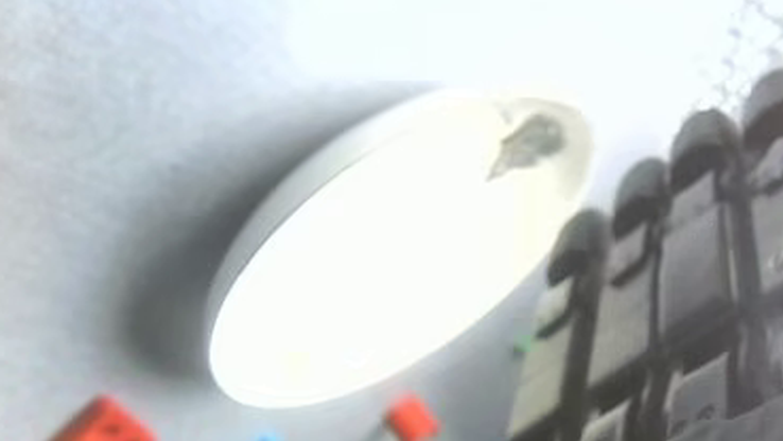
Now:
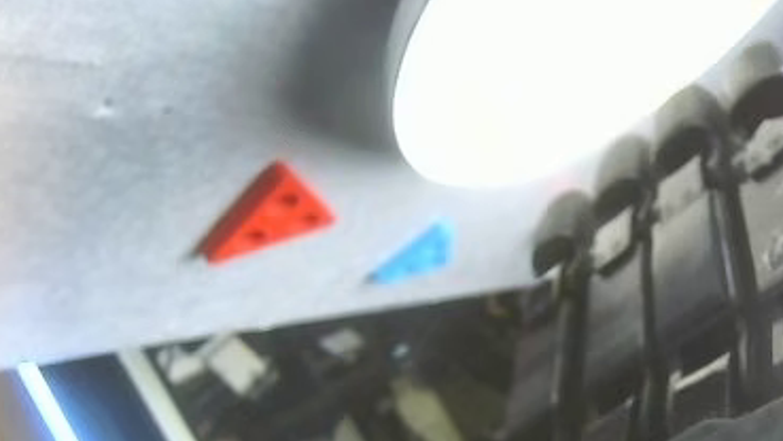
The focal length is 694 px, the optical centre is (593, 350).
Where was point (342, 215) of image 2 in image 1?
[165, 438]
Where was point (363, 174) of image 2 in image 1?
[187, 402]
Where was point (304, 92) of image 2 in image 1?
[130, 338]
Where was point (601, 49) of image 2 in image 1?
[412, 286]
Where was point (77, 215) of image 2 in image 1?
out of view
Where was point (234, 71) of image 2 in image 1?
[65, 328]
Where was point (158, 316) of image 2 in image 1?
out of view
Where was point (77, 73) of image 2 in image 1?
out of view
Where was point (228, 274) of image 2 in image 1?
out of view
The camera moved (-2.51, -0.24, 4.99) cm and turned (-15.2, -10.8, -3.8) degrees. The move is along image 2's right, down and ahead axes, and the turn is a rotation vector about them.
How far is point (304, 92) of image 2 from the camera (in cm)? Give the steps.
Match in image 1: (130, 338)
Lens distortion: small
With the camera's turn undone = (130, 338) rotated by (15.2, 10.8, 3.8) degrees = (292, 133)
Parallax in y = 133 − 92 = 41 px
Pixels from centre = 133 − 350 = -217 px
Depth = (focal length × move down − pixels from centre × move ahead) ÷ parallax = (694 × (-0.24) − (-217) × 4.99) ÷ 41 = (-166.56 − (-1082.83)) ÷ 41 = 916.27 ÷ 41 = 22.3 cm
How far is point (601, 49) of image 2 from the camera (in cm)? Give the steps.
Match in image 1: (412, 286)
Lens distortion: small
With the camera's turn undone = (412, 286) rotated by (15.2, 10.8, 3.8) degrees = (551, 87)
Parallax in x = 551 − 601 = -50 px
Pixels from centre = 551 − 593 = -42 px
Depth = (focal length × move right − pixels from centre × move ahead) ÷ parallax = (694 × (-2.51) − (-42) × 4.99) ÷ (-50) = (-1741.94 − (-209.58)) ÷ (-50) = -1532.36 ÷ (-50) = 30.6 cm
